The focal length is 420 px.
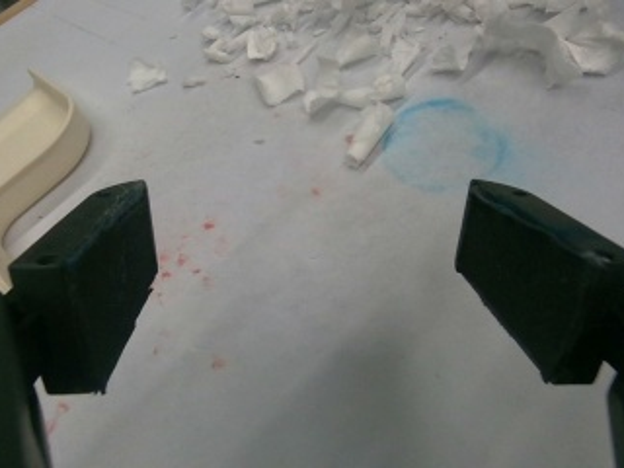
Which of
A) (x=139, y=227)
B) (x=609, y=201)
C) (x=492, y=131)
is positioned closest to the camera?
(x=139, y=227)

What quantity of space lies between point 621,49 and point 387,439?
0.557ft

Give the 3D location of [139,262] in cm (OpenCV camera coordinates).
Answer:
(-3.9, 0.6, 9.3)

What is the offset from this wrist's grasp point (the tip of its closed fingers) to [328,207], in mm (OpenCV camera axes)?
(8, -6, 57)

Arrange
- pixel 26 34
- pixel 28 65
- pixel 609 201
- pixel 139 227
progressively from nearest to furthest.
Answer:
pixel 139 227
pixel 609 201
pixel 28 65
pixel 26 34

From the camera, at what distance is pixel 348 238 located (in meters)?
0.15

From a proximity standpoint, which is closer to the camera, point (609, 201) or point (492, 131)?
point (609, 201)

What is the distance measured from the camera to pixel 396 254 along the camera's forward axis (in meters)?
0.15

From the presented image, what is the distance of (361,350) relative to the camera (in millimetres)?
132

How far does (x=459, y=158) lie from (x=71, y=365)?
14.5 cm

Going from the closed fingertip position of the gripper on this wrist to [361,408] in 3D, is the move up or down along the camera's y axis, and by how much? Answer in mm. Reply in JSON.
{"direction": "down", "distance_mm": 55}

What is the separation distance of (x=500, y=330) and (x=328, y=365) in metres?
0.05

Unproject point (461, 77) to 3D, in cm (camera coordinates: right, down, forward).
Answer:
(6.5, -6.9, 19.0)

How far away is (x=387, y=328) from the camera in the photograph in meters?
0.13

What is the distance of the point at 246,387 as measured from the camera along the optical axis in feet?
0.43

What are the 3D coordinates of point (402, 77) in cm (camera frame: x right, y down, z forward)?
(4.1, -7.2, 19.6)

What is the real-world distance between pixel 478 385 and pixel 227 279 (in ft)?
0.29

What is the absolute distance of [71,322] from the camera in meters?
0.07

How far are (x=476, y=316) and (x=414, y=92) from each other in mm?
106

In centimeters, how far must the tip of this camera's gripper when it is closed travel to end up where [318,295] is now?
4.5

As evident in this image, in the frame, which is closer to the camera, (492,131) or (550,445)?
(550,445)

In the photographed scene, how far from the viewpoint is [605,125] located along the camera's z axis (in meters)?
0.16

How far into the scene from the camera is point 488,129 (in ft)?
0.56

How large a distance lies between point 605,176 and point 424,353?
0.09 metres

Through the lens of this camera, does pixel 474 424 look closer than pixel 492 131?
Yes

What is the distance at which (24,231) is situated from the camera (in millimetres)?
194

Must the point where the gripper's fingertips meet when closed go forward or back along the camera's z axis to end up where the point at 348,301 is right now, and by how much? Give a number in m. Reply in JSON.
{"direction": "forward", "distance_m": 0.034}
